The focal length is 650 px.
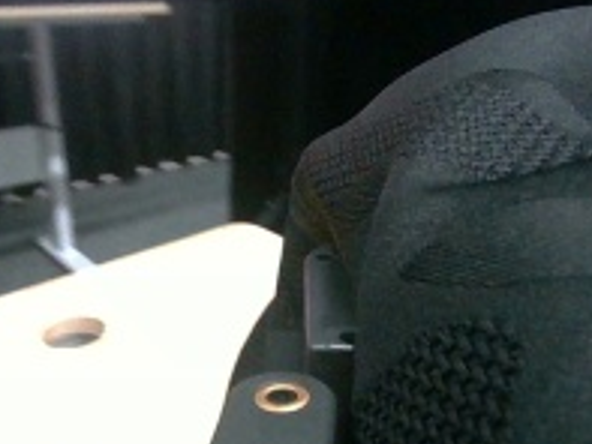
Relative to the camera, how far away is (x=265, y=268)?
0.620 metres

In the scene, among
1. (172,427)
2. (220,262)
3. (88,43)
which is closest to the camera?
(172,427)

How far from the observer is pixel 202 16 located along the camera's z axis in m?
2.556

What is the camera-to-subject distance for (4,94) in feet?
6.528

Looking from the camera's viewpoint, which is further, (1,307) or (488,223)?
(1,307)

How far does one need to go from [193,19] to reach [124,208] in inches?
30.51

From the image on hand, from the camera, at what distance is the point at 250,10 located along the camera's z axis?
1.534 metres

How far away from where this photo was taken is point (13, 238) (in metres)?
2.094

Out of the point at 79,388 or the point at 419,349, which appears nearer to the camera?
the point at 419,349

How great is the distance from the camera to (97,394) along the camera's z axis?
43.6 centimetres

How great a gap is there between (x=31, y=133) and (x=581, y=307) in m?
1.915

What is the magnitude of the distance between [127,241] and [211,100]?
0.854 metres

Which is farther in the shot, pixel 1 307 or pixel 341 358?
pixel 1 307

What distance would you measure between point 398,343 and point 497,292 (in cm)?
1.3

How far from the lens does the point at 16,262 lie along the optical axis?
195.9 cm

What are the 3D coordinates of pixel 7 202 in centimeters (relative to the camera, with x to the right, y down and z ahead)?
(-99.0, -6.4, 226.5)

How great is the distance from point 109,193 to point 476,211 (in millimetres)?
2506

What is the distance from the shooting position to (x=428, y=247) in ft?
0.255

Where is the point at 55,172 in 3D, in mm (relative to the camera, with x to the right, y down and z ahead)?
(-661, -134, 1821)

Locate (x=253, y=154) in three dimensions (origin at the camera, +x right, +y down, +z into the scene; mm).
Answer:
(-104, -165, 1643)

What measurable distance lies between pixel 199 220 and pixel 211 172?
0.523 meters

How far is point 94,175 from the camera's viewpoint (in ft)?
8.116

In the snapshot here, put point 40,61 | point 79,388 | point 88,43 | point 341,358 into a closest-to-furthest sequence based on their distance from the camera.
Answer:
point 341,358, point 79,388, point 40,61, point 88,43
